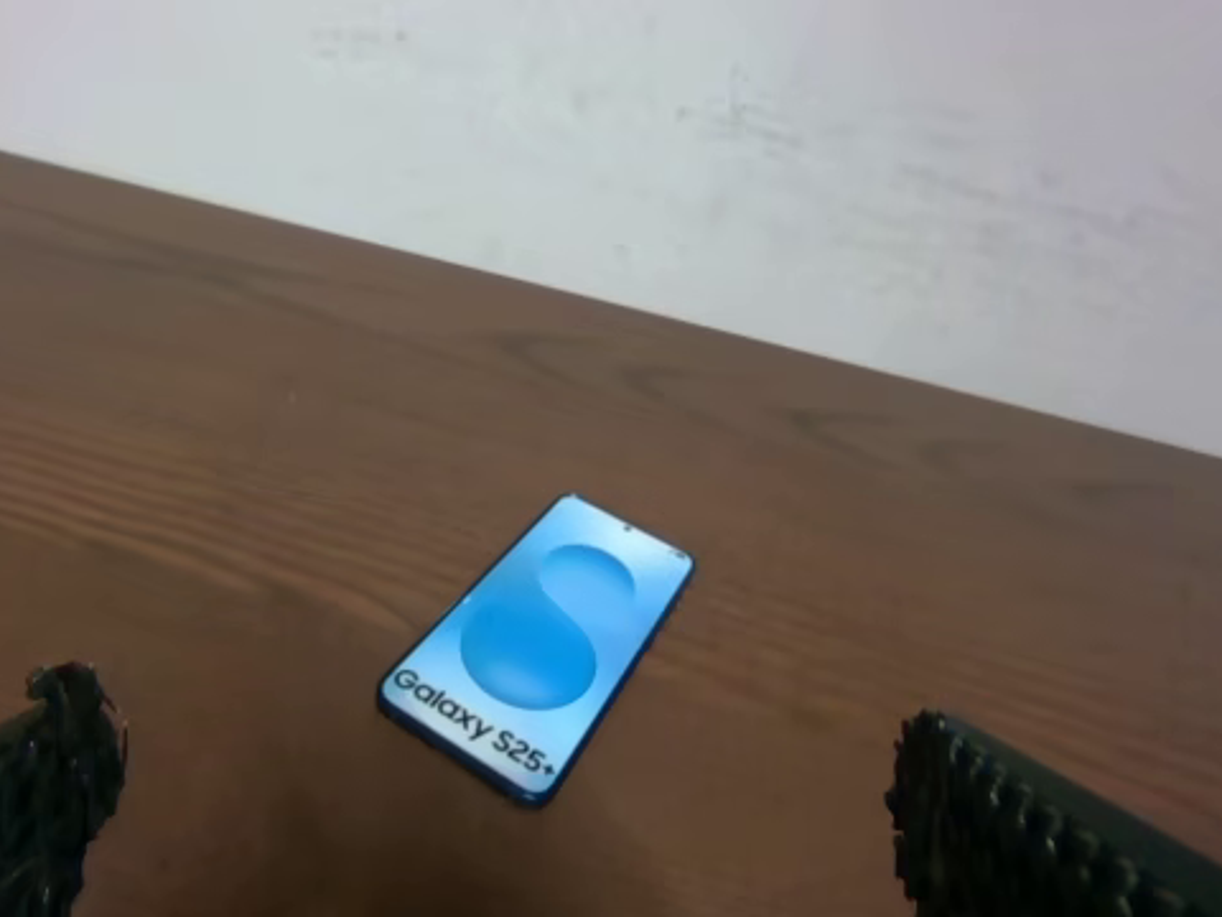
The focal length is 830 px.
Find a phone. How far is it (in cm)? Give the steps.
Location: (505, 683)
Edges: (469, 590), (619, 689)
Size in the image = sqrt((619 - 469)^2 + (689 - 590)^2) = 180 px
True size ≈ 7.3 cm
Distance from the camera = focal length * true size / size in the image = 830 * 7.3 / 180 = 33.7 cm
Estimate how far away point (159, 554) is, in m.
0.337
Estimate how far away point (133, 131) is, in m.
0.582
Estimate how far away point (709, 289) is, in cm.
59.6
